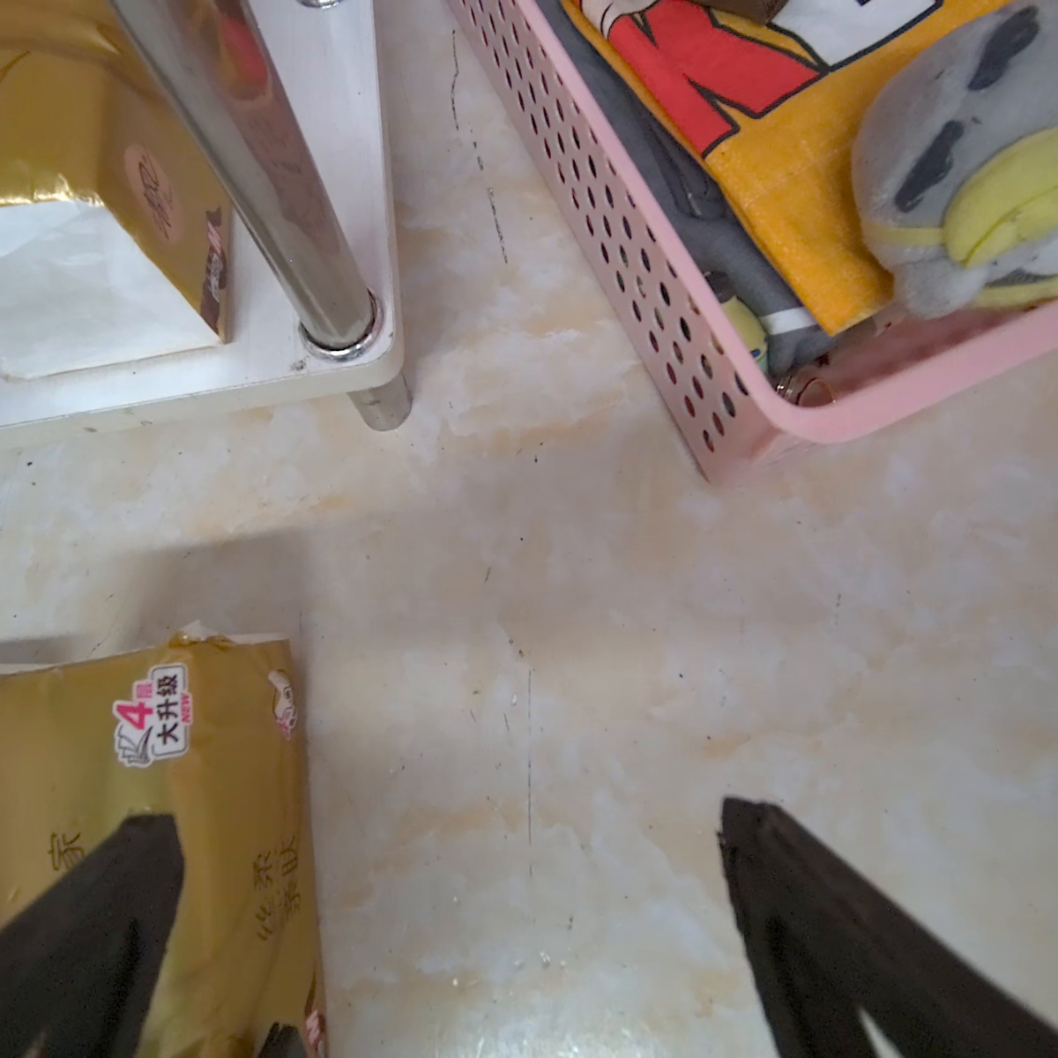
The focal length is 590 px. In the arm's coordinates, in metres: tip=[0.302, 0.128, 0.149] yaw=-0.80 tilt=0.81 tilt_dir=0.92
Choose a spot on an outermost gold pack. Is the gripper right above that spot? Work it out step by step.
Outermost gold pack: pixel (161, 729)
Going straight down, the gripper lands at: (503, 793)
Error right in the image ≈ -0.093 m
Error up in the image ≈ 0.019 m
Image right, in the arm's axes = (cos(yaw), sin(yaw)) = (cos(-0.80), sin(-0.80)) = (0.697, -0.717)
Image up, in the arm's axes = (-sin(yaw), cos(yaw)) = (0.717, 0.697)
Move = error right × image right + error up × image up = -0.093 × (0.697, -0.717) + 0.019 × (0.717, 0.697) = (-0.051, 0.080) m
Goal = tip + move = (0.302, 0.128) + (-0.051, 0.080) = (0.251, 0.208) m
Distance to move = √((-0.051)² + 0.080²) = 0.095 m
Lined up (within 0.02 m)? 0.095 ≥ 0.02, so no
